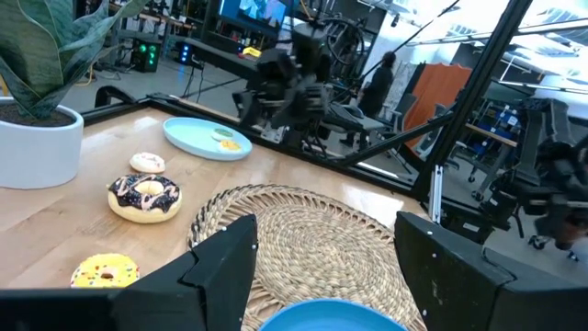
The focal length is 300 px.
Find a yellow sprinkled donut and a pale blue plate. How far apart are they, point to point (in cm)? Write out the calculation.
Yellow sprinkled donut: pixel (108, 270), depth ≈ 25.6 cm
Pale blue plate: pixel (188, 131), depth ≈ 62.9 cm
Offset in the image plane ≈ 17.9 cm
Depth offset = 62.9 - 25.6 = 37.3 cm
Distance = √(offset in the image plane² + depth offset²) = √(17.9² + 37.3²) = 41.4 cm
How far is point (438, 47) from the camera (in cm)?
441.9
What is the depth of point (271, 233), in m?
0.414
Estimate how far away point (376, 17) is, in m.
4.328
